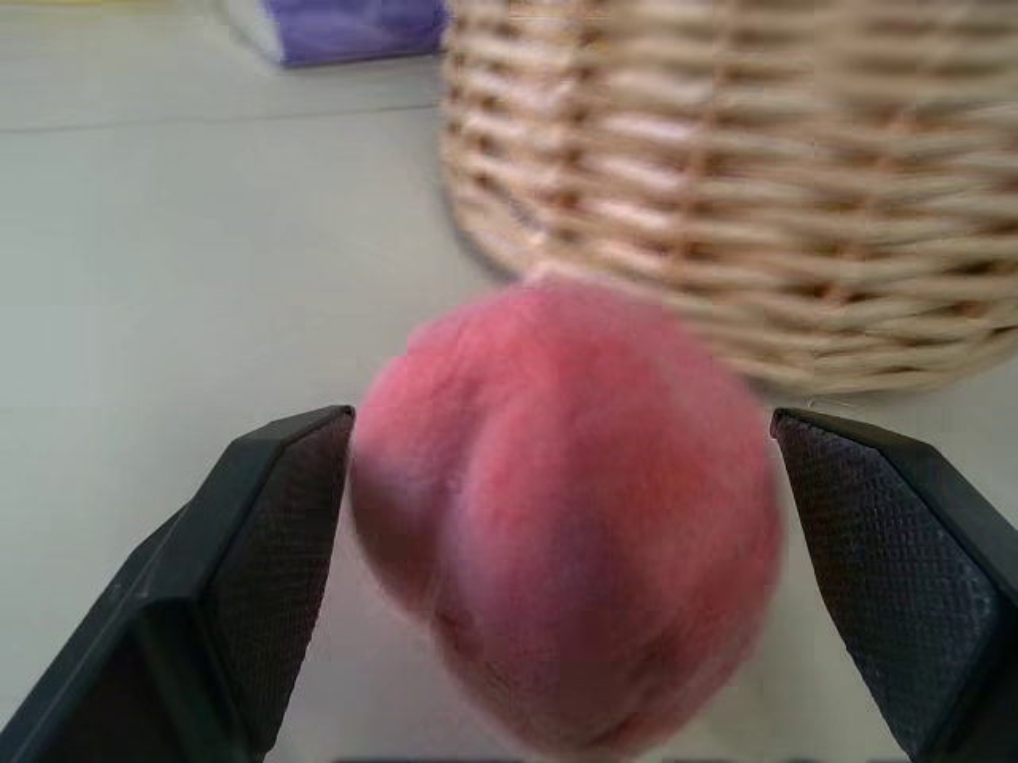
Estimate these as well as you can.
Q: I need the width of the peach.
A. 5.6 centimetres
B. 9.3 centimetres
A: A.
Q: What distance separates the peach from the camera?
A. 7.3 centimetres
B. 12.4 centimetres
A: A.
